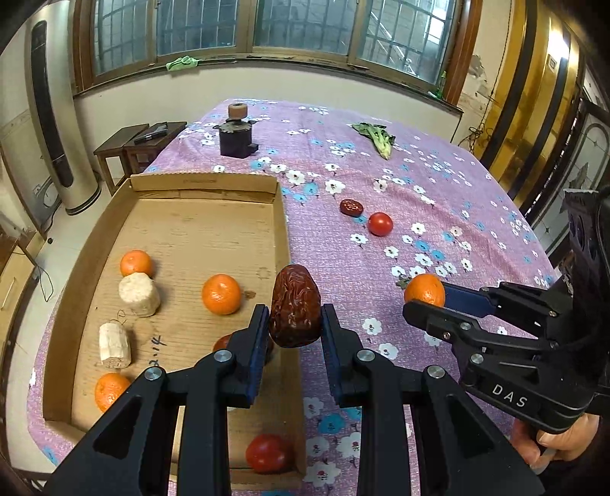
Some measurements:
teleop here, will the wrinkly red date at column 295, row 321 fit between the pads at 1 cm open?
no
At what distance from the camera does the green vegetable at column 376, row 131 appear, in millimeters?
505 mm
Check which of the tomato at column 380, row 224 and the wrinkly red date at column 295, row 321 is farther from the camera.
the tomato
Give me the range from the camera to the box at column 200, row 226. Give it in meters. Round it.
0.25 m
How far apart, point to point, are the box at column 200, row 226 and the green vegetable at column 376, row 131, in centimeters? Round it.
48 cm
